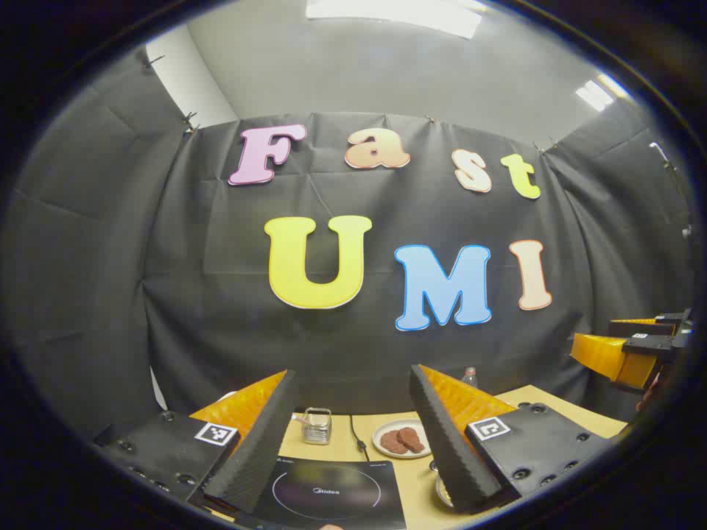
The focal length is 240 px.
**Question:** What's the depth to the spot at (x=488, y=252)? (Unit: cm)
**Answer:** 82.8 centimetres

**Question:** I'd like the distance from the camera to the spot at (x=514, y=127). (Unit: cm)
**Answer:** 158.8 centimetres

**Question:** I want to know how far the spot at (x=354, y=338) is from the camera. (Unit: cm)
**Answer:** 73.9 centimetres

